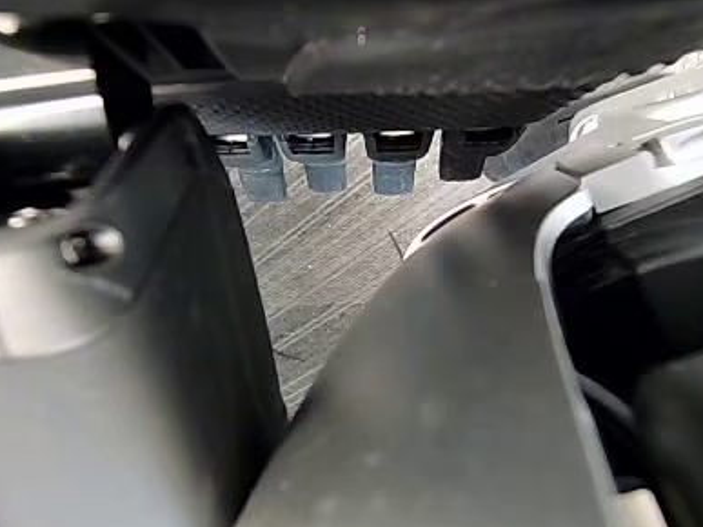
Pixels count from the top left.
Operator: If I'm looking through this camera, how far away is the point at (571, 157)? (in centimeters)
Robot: 15.5 centimeters
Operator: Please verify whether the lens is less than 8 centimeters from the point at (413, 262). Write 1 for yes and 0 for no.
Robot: 0
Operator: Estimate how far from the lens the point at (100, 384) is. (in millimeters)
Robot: 49 millimeters
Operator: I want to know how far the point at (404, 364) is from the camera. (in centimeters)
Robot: 7.5 centimeters
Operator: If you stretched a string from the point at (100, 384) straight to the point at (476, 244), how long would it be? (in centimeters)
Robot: 7.5 centimeters
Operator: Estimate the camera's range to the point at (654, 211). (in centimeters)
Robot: 12.0 centimeters
